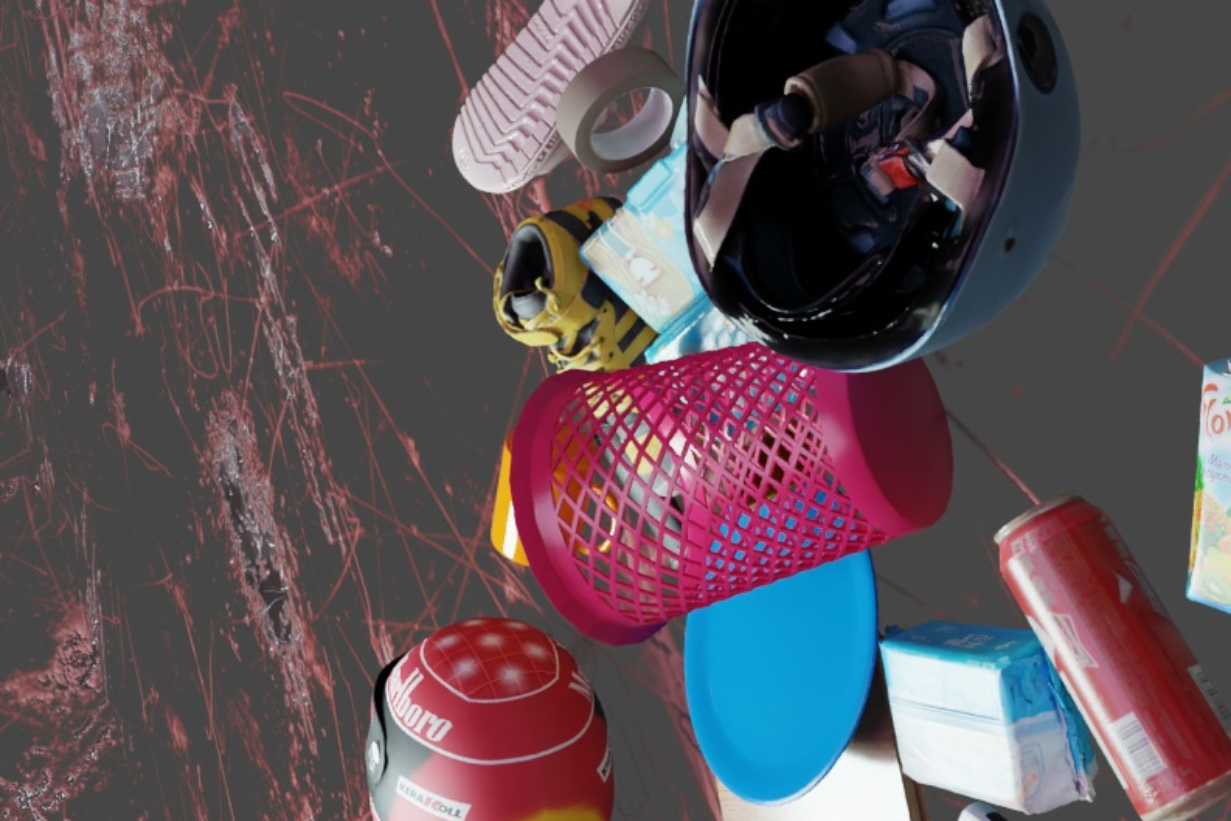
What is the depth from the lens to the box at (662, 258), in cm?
94.9
